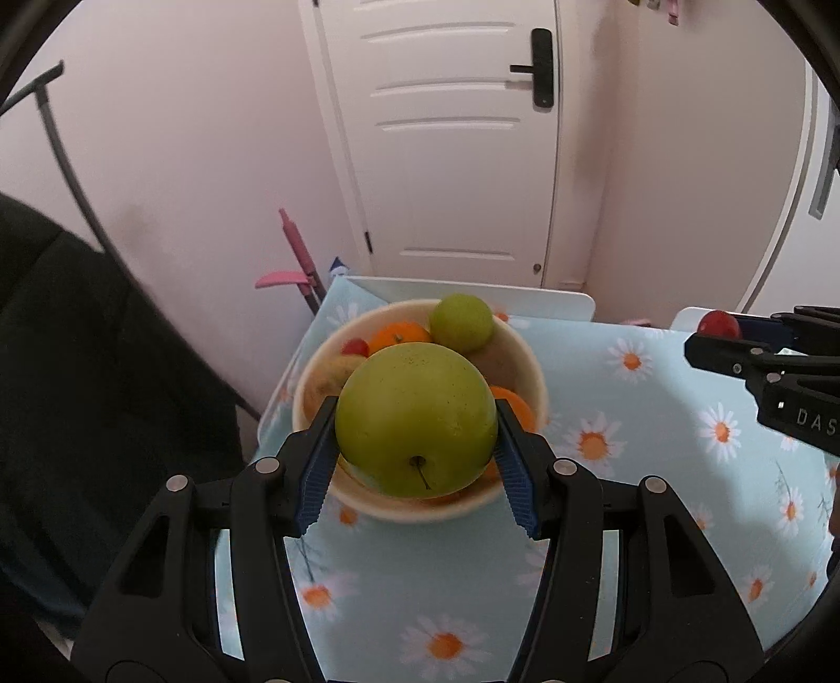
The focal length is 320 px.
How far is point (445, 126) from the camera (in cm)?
93.7
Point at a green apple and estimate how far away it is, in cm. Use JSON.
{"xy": [415, 413], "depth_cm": 8.7}
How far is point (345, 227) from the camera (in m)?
1.27
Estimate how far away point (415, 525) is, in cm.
20.0
